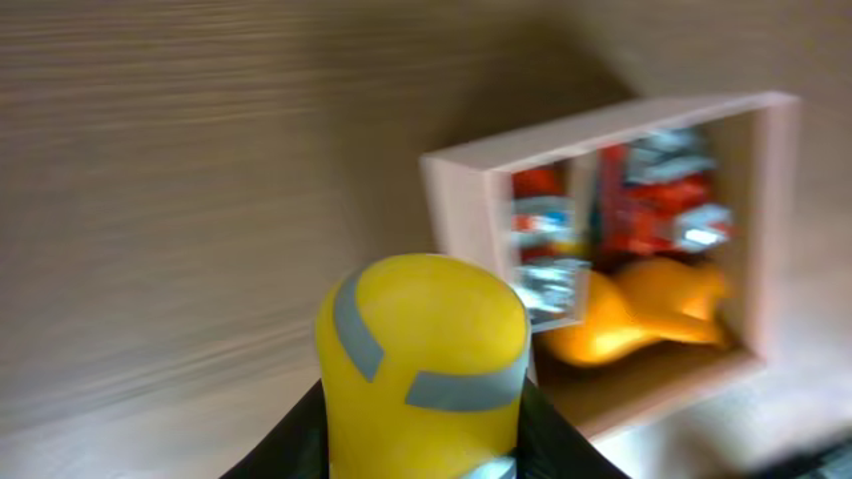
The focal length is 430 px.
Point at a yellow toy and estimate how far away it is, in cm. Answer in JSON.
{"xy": [424, 330], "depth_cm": 8.1}
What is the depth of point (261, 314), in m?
0.290
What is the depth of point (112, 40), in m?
0.229
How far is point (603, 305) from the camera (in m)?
0.289
